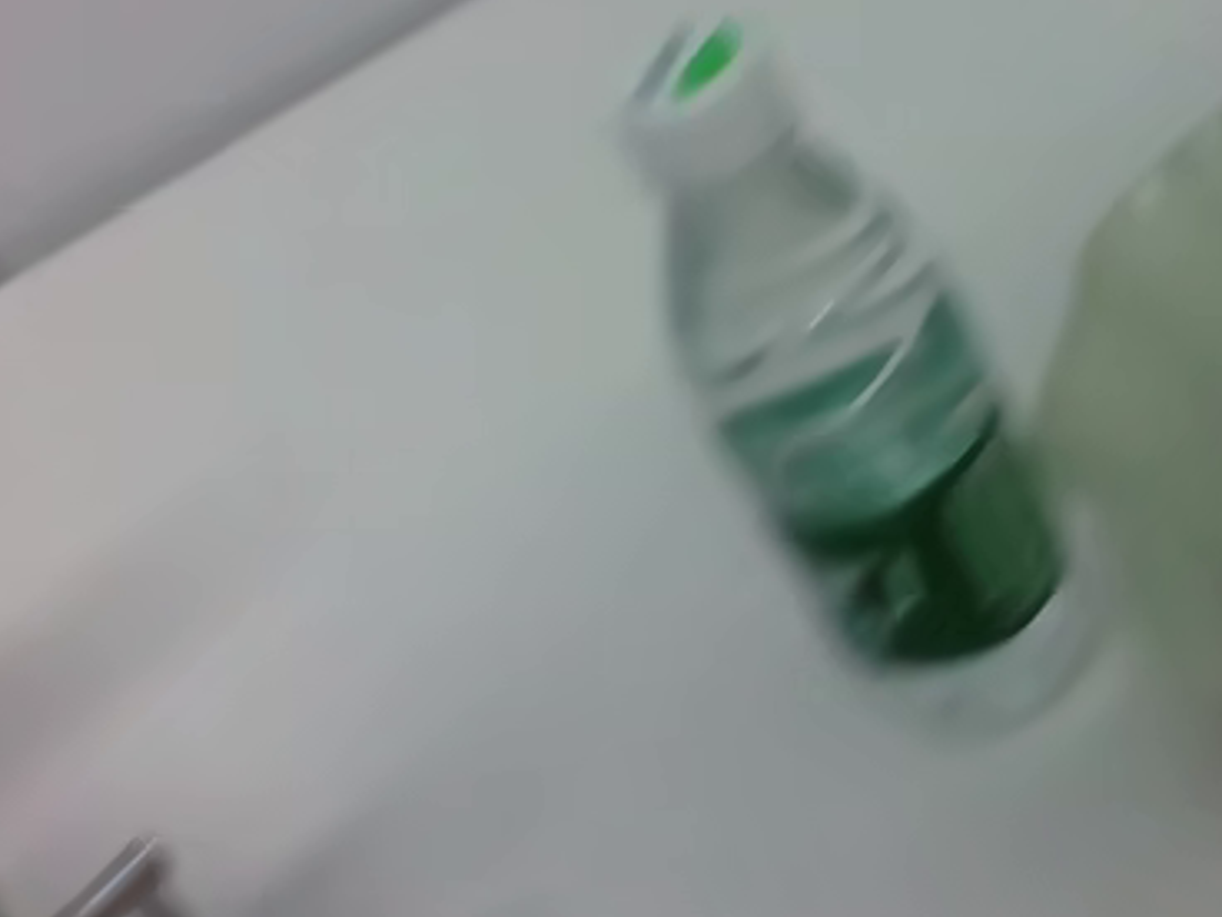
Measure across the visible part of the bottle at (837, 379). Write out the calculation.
True size ≈ 5.7 cm
Endpoints: (715, 444), (967, 310)
Size in pixels = sqrt((967 - 715)^2 + (444 - 310)^2) = 285 px
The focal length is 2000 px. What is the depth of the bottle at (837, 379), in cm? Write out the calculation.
Depth = focal length * true size / size in pixels = 2000 * 5.7 / 285 = 40.0 cm
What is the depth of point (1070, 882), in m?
0.42
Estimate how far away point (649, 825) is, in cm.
46.9
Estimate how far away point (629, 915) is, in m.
0.45
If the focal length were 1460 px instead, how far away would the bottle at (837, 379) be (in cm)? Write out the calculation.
Depth = focal length * true size / size in pixels = 1460 * 5.7 / 285 = 29.2 cm
